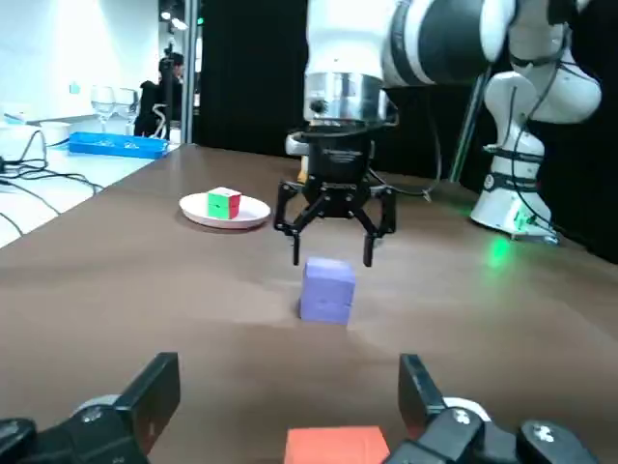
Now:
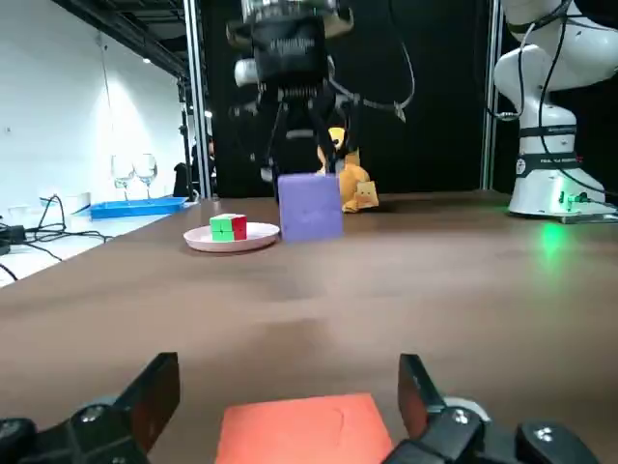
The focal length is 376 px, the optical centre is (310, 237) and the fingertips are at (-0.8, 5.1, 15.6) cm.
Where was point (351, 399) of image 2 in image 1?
[364, 434]
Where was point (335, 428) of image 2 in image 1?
[351, 456]
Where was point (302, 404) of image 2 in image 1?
[320, 433]
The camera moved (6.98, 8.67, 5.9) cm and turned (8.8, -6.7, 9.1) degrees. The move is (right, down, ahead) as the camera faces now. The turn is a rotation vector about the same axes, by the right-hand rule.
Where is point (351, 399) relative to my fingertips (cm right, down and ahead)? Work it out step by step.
Same point in image 1: (364, 434)
Lens distortion: small
With the camera's turn undone = (364, 434) rotated by (-8.8, 6.7, -9.1) degrees = (458, 506)
Shift in x = 458 - 351 = 107 px
Pixels from centre = 458 - 310 = 148 px
Depth = (focal length * move right - pixels from centre * move ahead) / shift = (376 * 6.98 - 148 * 5.9) / 107 = (2624.48 - 873.2) / 107 = 1751.28 / 107 = 16.4 cm
Right of the camera = (x - centre x) * depth / focal length = (351 - 310) * 16.4 / 376 = 1.8 cm
Down from the camera = (y - centre y) * depth / focal length = (399 - 237) * 16.4 / 376 = 7.1 cm
Offset = (right, down, depth) - fingertips = (1.8, 7.1, 16.4) - (-0.8, 5.1, 15.6) = (2.6, 2.0, 0.8) cm
Between the fingers? no
